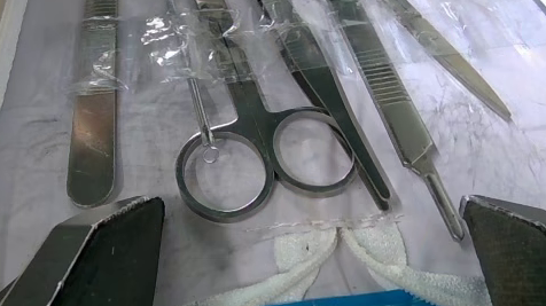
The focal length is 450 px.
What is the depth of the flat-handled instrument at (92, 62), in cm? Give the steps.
Real size ≈ 1.1 cm
Edge pixels: (76, 62), (118, 64)
Size in pixels = √((118 − 76)² + (64 − 62)²) = 42 px
Distance from the camera = focal length × real size ÷ size in pixels = 450 × 1.1 ÷ 42 = 11.8 cm
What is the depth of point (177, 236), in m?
0.098
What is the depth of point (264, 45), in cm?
13.2
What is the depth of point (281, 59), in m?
0.127
